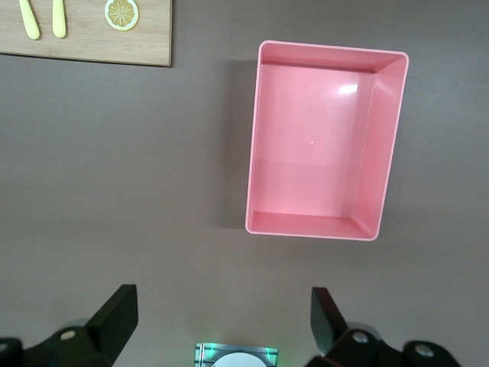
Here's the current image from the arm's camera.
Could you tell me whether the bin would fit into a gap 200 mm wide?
Nope
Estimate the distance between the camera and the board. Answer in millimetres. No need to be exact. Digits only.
533
